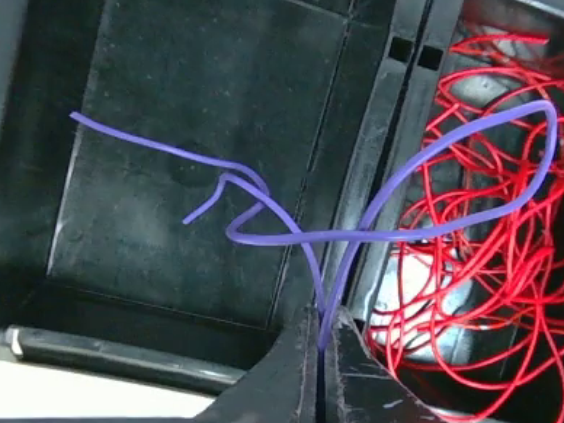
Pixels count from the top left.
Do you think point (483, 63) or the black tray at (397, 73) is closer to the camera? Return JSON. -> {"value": "black tray at (397, 73)"}
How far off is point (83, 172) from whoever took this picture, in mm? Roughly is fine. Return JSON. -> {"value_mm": 245}
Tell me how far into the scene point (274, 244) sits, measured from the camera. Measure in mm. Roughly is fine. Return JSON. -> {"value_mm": 255}
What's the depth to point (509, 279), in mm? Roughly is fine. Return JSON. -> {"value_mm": 204}
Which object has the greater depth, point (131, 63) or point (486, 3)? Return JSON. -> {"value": "point (131, 63)"}
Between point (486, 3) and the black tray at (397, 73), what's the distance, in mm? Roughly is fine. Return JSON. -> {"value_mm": 40}
